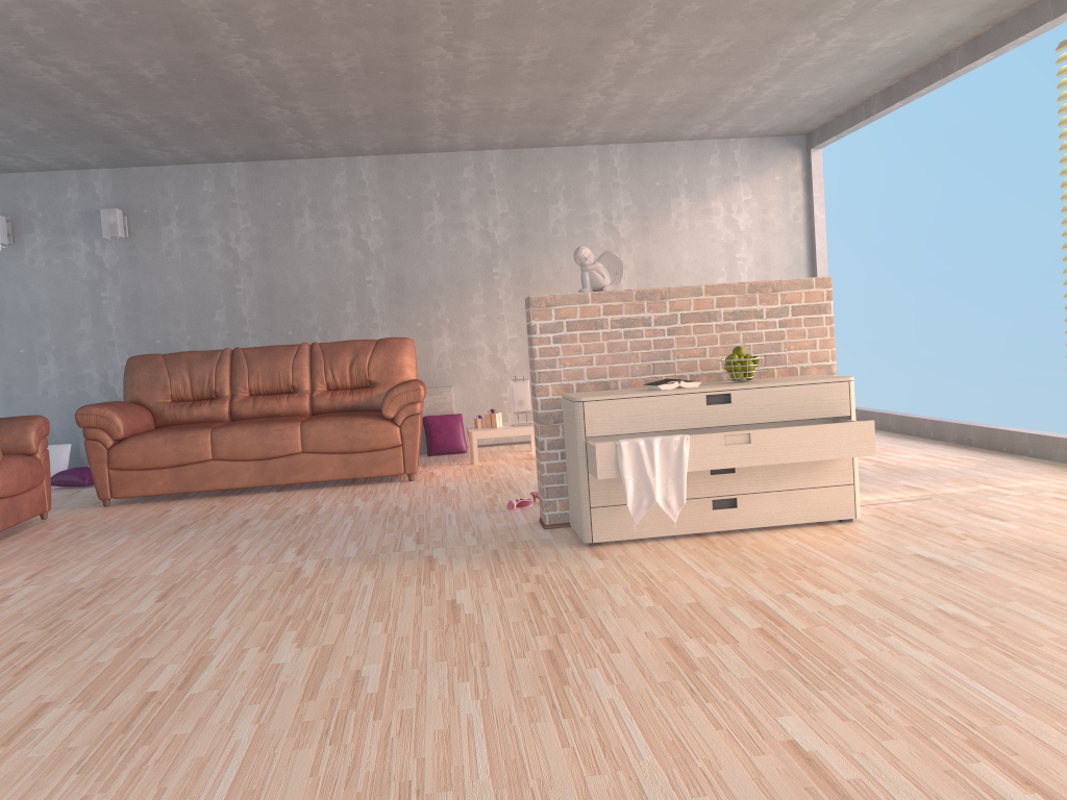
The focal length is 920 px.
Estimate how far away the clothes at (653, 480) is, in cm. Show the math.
Edges: (635, 437), (635, 526)
Actual size ≈ 34.1 cm
Size in the image = 526 - 437 = 89 px
Distance from the camera = focal length × actual size / size in the image = 920 × 34.1 / 89 = 352.5 cm
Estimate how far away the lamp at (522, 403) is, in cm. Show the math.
Edges: (516, 378), (518, 424)
Actual size ≈ 35.0 cm
Size in the image = √((518 - 516)² + (424 - 378)²) = 46 px
Distance from the camera = focal length × actual size / size in the image = 920 × 35.0 / 46 = 700.0 cm
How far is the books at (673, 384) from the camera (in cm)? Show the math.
Edges: (646, 384), (700, 384)
Actual size ≈ 23.1 cm
Size in the image = 700 - 646 = 54 px
Distance from the camera = focal length × actual size / size in the image = 920 × 23.1 / 54 = 393.6 cm
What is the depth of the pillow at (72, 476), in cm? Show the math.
Edges: (50, 479), (92, 476)
Actual size ≈ 32.2 cm
Size in the image = √((92 - 50)² + (479 - 476)²) = 42 px
Distance from the camera = focal length × actual size / size in the image = 920 × 32.2 / 42 = 705.3 cm
